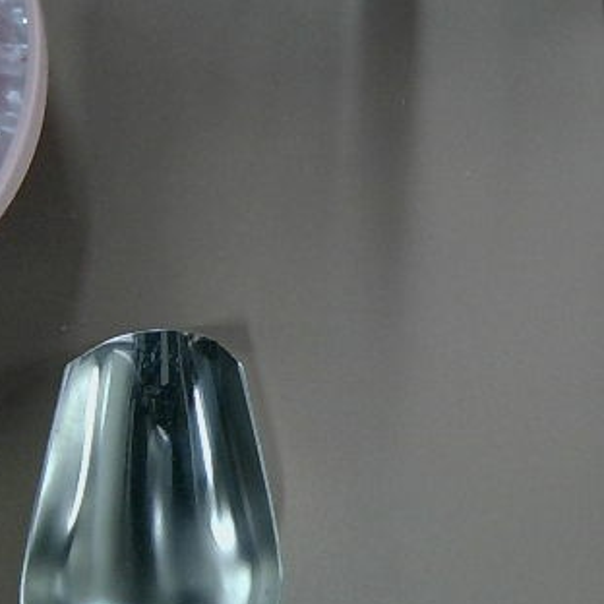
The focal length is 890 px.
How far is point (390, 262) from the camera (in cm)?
38.8
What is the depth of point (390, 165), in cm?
38.7
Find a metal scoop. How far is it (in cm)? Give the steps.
Position in the image: (151, 581)
Endpoints: (31, 522), (280, 577)
Size in pixels = sqrt((280 - 31)**2 + (577 - 522)**2) = 255 px
Real size ~ 9.8 cm
Distance = focal length * real size / size in pixels = 890 * 9.8 / 255 = 34.2 cm
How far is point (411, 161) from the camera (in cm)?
38.9
